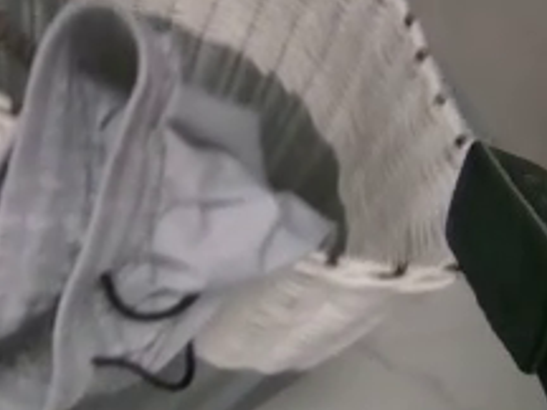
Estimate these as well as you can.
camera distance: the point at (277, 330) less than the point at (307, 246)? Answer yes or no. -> no
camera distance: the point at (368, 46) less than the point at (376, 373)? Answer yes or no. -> yes
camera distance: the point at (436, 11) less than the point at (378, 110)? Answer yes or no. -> no
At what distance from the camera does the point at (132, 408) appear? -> 586 millimetres from the camera.
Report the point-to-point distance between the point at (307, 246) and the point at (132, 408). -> The distance is about 238 millimetres.
